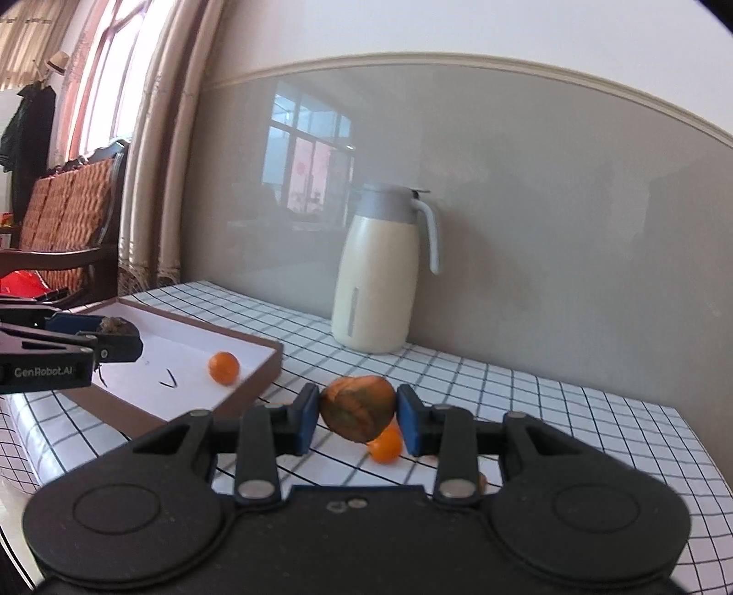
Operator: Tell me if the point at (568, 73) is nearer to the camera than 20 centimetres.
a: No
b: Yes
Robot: a
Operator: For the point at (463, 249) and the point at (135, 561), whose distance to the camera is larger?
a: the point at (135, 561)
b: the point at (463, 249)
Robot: b
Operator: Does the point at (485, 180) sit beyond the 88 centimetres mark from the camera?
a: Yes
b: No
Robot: b
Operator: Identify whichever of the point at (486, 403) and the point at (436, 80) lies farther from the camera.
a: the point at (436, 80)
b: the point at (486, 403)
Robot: a
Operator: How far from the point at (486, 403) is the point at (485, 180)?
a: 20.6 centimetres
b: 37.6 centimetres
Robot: b
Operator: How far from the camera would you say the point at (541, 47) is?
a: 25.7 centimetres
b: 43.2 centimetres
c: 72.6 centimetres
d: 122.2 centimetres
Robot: b
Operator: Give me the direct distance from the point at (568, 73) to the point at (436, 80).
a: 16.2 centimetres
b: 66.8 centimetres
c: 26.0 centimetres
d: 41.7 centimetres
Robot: c
